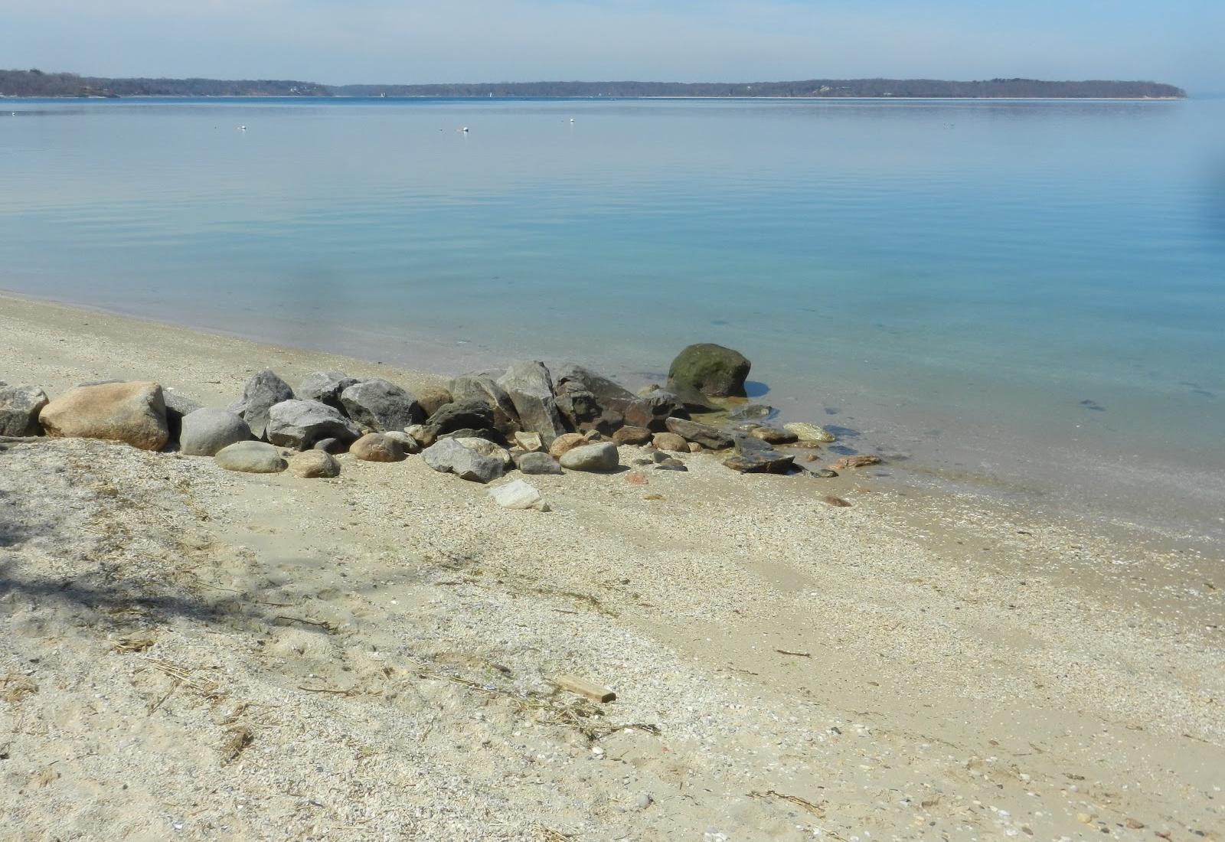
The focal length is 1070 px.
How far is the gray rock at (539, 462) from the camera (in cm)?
764.8
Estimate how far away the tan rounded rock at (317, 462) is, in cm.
693.0
